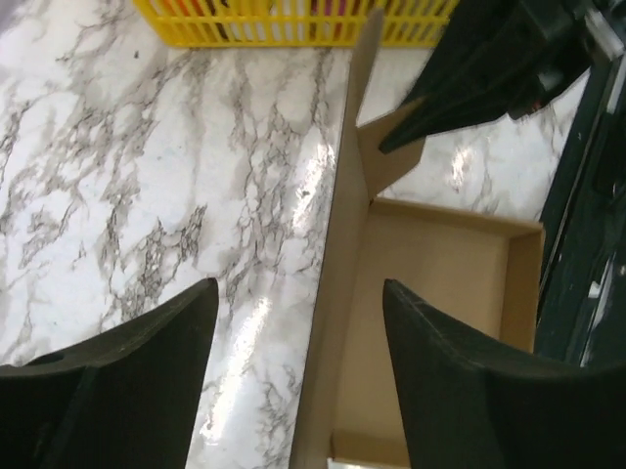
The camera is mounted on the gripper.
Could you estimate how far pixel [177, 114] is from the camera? 46.4 centimetres or so.
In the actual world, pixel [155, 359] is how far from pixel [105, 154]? Just about 43.3 centimetres.
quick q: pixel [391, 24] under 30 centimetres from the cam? No
